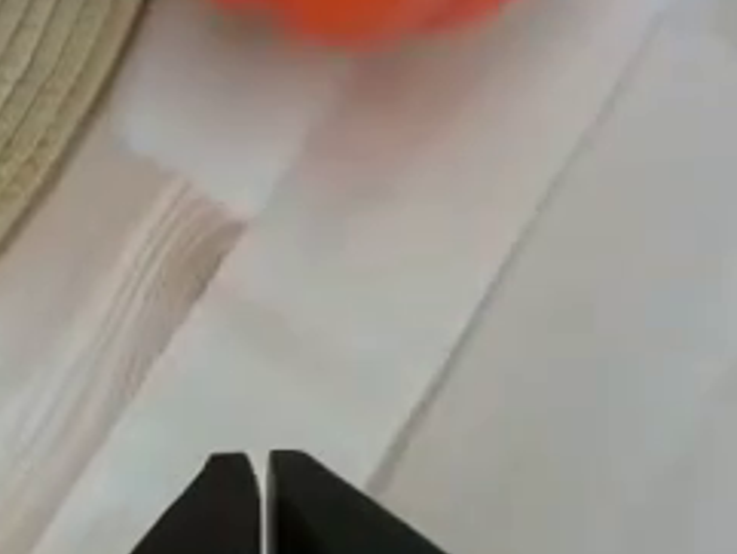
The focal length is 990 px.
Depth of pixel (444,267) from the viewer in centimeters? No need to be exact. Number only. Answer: 19
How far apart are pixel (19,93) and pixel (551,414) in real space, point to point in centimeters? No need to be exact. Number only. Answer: 12
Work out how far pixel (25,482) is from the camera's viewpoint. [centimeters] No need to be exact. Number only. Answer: 17
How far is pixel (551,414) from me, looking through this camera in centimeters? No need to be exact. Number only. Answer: 19
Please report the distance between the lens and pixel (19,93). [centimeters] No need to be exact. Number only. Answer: 18
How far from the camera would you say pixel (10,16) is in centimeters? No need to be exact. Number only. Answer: 19
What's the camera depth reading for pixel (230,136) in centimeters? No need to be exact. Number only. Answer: 19
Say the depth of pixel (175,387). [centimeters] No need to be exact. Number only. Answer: 18
